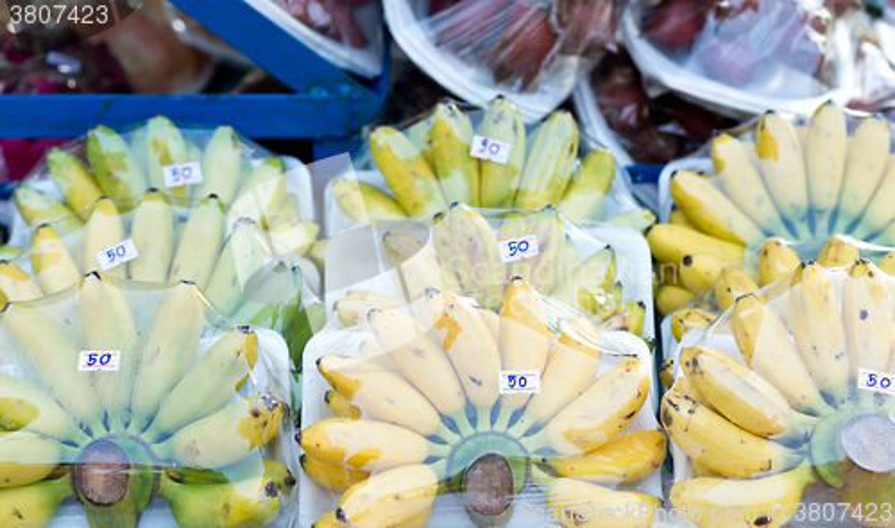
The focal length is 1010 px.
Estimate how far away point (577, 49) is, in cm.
103.8
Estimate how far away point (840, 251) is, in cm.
77.8
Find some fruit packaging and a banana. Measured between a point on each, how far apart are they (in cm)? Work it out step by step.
Fruit packaging: at (498, 258), depth ≈ 77.6 cm
Banana: at (167, 351), depth ≈ 67.0 cm
Gap in the image plane ≈ 23.3 cm
Depth gap = 77.6 - 67.0 = 10.6 cm
Straight-line distance = √(gap in the image plane² + depth gap²) = √(23.3² + 10.6²) = 25.6 cm
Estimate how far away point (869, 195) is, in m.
0.874
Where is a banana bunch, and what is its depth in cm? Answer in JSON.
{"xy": [484, 179], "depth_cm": 88.3}
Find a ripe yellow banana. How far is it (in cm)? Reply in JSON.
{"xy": [366, 444], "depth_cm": 63.7}
